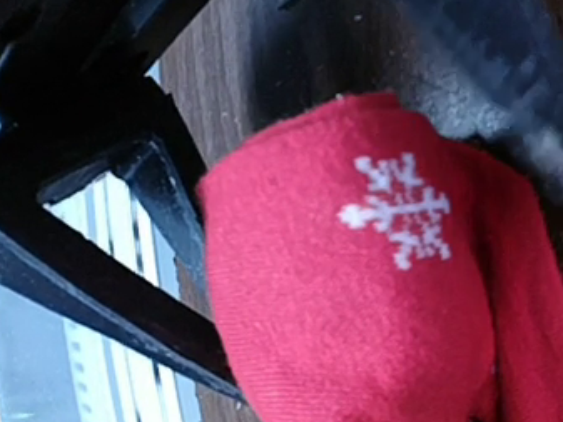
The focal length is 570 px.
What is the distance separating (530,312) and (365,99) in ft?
0.126

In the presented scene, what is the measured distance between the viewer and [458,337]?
0.066 meters

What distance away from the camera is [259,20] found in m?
0.139

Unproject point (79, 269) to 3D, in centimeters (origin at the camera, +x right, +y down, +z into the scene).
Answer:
(-3.4, 1.0, 9.3)

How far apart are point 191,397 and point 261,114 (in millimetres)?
103

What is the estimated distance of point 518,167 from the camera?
0.084 meters

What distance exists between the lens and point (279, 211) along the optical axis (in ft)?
0.236

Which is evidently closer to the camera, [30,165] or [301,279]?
[301,279]

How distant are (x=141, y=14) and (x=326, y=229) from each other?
0.065 meters

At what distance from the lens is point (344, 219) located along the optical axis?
0.067 m

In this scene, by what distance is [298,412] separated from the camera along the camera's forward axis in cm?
7.1

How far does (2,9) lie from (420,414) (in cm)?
7.6

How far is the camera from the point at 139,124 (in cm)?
12.5

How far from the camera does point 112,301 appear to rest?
0.094 metres

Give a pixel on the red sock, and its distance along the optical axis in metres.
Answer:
[380, 282], 0.066 metres

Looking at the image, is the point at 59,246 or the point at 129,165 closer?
the point at 59,246

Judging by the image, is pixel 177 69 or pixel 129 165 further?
pixel 177 69

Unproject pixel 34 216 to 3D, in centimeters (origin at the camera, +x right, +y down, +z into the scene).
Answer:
(-4.3, 0.2, 9.4)
